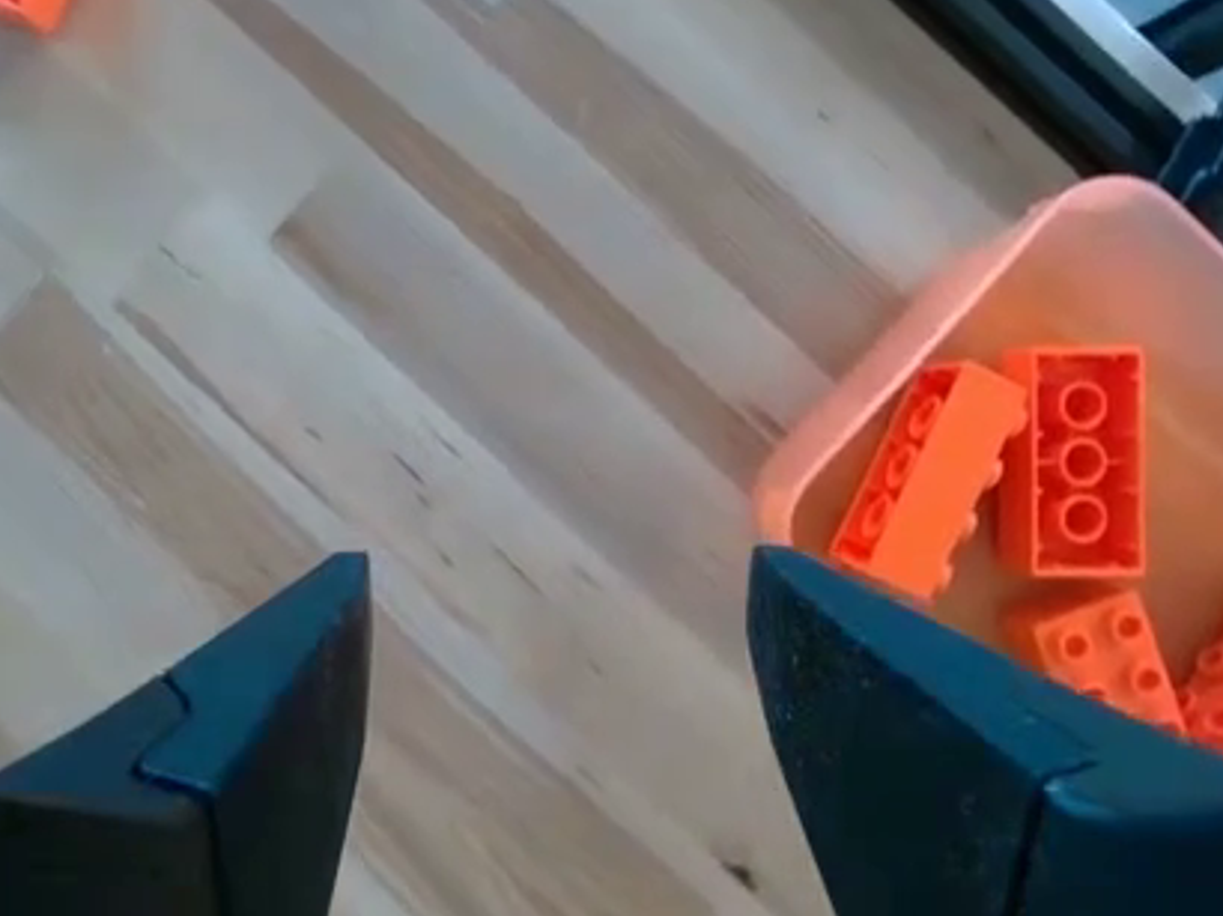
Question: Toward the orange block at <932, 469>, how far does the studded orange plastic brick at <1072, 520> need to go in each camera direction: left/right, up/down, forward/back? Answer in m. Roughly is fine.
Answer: 0.05 to the left / 0.02 up / 0.01 back

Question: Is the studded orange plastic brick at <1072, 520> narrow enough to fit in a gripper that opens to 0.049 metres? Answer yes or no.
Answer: Yes

